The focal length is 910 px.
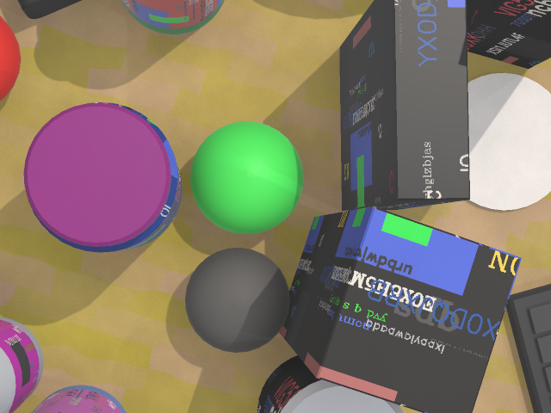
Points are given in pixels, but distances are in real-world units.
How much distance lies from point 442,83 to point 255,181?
0.131 meters

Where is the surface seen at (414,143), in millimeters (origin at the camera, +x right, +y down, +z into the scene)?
(64, -29, 415)

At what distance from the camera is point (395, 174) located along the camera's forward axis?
415 millimetres

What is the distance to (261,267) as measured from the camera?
20.44 inches

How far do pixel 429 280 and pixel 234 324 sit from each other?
0.161 m

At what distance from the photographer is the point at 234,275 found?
0.511 m

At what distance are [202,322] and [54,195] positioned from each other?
128mm

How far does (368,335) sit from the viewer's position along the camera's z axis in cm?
37.4

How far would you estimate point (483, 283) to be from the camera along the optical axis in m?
0.379

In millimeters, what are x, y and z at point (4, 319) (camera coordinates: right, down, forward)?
(-162, 68, 547)

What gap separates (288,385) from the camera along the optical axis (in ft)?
1.617

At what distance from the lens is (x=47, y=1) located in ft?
1.765

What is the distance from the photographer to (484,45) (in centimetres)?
56.1

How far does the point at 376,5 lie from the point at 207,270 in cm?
17.5

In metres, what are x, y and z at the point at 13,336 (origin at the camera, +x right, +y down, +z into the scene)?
(-0.147, 0.073, 0.512)

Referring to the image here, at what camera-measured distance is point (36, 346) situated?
547 millimetres

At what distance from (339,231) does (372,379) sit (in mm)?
94

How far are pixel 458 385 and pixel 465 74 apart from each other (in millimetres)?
142
